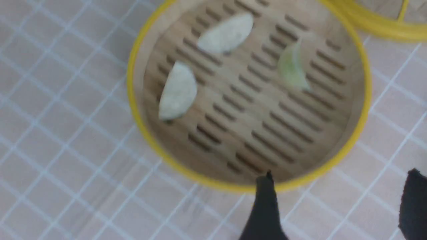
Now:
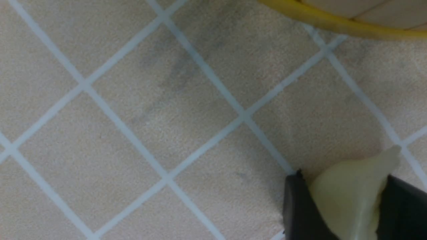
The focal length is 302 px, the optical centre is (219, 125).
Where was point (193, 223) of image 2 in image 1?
out of view
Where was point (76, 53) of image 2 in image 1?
[154, 219]
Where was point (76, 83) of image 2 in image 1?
[156, 230]
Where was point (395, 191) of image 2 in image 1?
on the gripper
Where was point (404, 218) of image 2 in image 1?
on the gripper
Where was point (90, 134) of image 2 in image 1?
out of view
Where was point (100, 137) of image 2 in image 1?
out of view
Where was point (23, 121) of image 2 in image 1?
out of view
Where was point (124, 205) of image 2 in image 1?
out of view
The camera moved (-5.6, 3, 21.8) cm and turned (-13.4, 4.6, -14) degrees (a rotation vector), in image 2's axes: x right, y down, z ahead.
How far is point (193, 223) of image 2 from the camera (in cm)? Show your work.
Match in image 1: out of view, so can't triangulate
Depth ≈ 12.3 cm
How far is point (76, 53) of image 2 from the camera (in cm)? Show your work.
Match in image 1: (154, 219)
Lens distortion: small
Corrected for the turn = (154, 219) rotated by (13.4, -4.6, 14) degrees = (119, 127)
Disparity in y = 127 - 53 = 74 px
Pixels from centre = 127 - 125 = 2 px
Depth = (focal length · move down - pixels from centre · move ahead) / disparity = (302 · 3 - 2 · 21.8) / 74 = (906 - 43.6) / 74 = 862.4 / 74 = 11.7 cm
